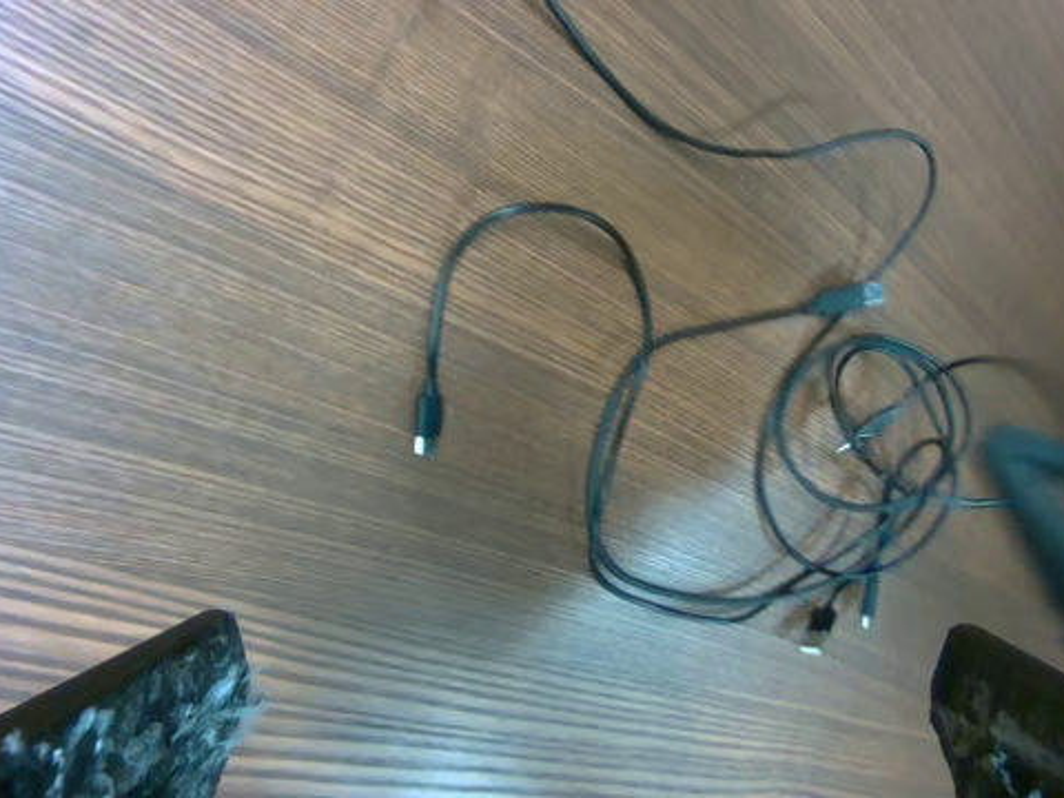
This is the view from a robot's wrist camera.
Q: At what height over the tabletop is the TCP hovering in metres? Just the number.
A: 0.19
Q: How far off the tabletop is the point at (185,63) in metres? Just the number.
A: 0.00
